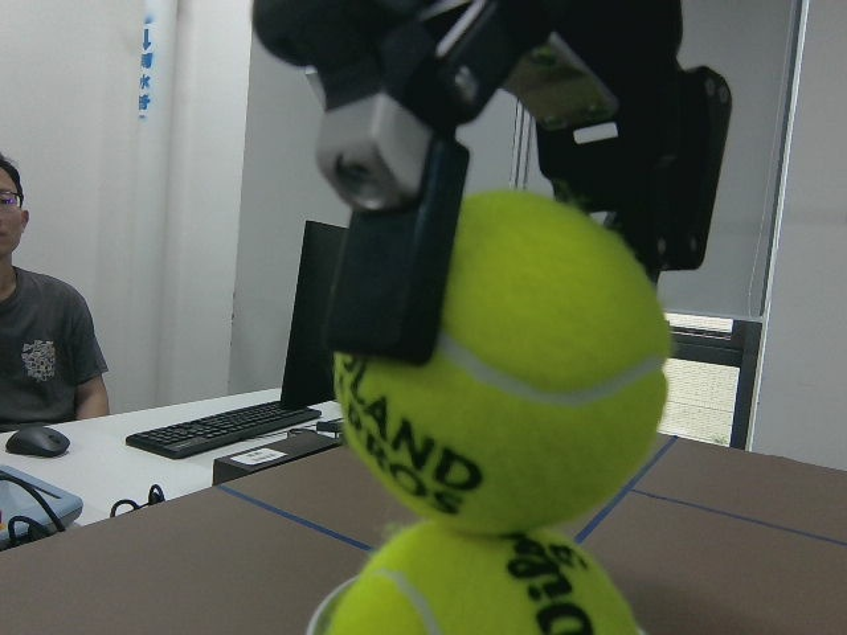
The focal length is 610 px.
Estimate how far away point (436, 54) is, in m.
0.11
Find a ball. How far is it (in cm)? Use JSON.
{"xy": [527, 417], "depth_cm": 10.5}
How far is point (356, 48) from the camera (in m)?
0.10
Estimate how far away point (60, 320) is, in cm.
148.1
